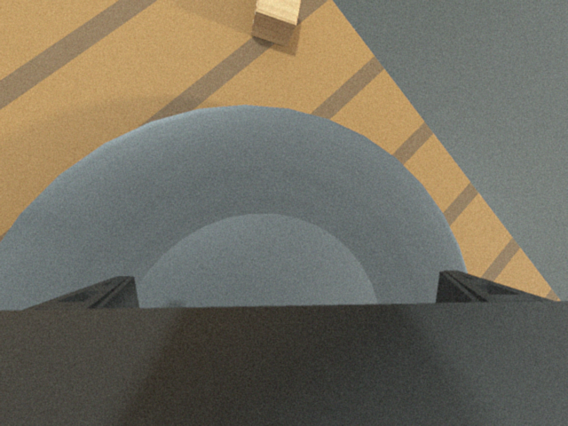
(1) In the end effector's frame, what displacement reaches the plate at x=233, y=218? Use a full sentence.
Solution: To bring the fingertips to the plate at x=233, y=218, the gripper must move 3.0cm to the left, 0.6cm up and 6.9cm forward.
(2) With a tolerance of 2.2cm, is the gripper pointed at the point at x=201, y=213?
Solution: no
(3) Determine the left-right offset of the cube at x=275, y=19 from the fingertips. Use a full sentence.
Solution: I need to move sideways to line up with the cube at x=275, y=19, and the move is 0.6cm to the left.
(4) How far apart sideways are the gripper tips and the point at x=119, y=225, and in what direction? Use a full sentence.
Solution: Lining my fingers up with the point at x=119, y=225 takes a sideways move of 8.3cm to the left.
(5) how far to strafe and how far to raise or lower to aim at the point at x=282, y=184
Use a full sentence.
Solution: Lining the jaws up with the point at x=282, y=184 requires a translation of 0.2cm to the left and 2.5cm up.
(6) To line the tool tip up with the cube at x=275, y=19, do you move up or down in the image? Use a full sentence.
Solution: To point right at the cube at x=275, y=19, the image-frame shift for the gripper is up.
